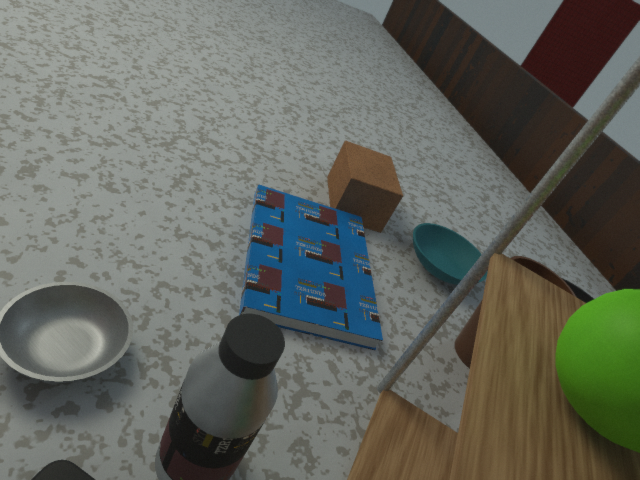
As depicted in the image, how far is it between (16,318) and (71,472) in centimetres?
11.0

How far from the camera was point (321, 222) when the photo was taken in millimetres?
539

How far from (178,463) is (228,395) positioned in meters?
0.068

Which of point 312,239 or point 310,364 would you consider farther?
point 312,239

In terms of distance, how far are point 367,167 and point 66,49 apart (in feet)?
1.406

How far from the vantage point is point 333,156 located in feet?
2.331

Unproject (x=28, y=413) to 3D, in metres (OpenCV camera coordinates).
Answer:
(-0.174, 0.104, 0.289)

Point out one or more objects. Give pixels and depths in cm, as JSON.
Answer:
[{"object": "box", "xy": [364, 185], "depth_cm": 55.6}, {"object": "bottle", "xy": [222, 402], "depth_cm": 23.5}]

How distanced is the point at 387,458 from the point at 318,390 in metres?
0.071

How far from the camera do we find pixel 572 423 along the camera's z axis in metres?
0.218

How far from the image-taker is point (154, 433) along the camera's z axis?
1.015 ft

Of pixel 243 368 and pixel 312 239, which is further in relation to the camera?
pixel 312 239

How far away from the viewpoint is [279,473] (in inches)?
12.66

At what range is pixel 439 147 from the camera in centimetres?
91.6

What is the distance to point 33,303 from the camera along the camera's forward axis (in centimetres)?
32.9

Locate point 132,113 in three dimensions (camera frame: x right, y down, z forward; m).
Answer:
(-0.226, -0.153, 0.585)

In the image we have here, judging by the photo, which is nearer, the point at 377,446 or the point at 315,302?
the point at 377,446

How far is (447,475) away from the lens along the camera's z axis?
36.5 cm
